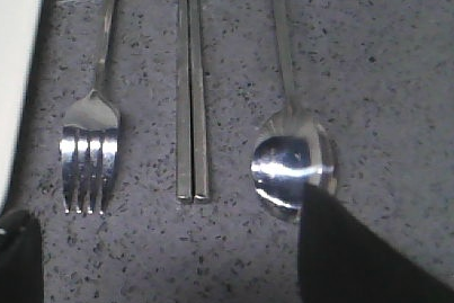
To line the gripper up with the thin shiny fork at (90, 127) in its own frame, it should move 3.6 cm left and 3.0 cm down.
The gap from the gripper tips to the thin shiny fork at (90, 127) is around 13.7 cm.
